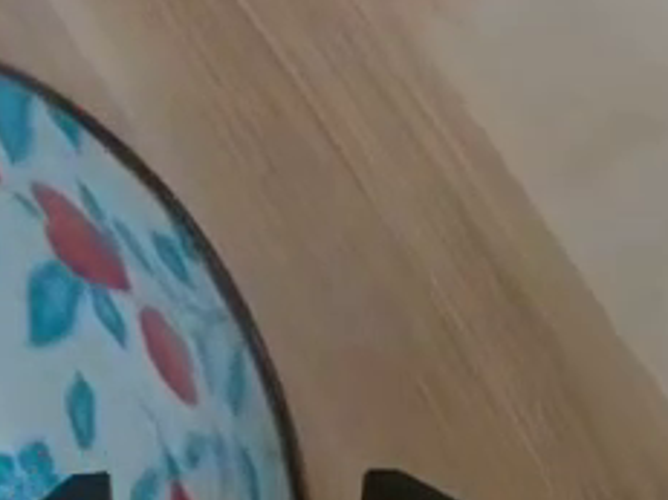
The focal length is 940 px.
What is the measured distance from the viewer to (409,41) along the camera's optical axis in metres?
0.15

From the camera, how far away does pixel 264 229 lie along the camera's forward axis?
0.483 ft

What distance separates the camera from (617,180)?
144 mm

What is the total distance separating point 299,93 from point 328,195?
0.055 feet

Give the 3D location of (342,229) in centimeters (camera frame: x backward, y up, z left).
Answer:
(-14.6, 0.3, -0.1)

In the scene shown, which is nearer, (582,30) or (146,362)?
(146,362)

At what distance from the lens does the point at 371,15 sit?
15.1 cm

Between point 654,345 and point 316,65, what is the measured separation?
0.06 m

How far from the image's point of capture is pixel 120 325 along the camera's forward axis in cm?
12.2

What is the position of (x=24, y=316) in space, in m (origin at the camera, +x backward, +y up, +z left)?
(-0.131, -0.009, 0.045)

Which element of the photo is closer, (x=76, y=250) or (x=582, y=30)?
(x=76, y=250)

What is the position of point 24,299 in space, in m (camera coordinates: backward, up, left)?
(-0.130, -0.007, 0.045)

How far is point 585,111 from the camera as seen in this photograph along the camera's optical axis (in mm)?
146

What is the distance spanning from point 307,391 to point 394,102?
46 mm

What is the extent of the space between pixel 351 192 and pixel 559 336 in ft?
0.12

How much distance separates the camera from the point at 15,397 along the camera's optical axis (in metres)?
0.14

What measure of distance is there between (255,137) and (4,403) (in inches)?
2.25

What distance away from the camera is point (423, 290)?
0.14 m

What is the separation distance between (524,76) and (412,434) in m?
0.06

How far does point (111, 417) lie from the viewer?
13.0 centimetres
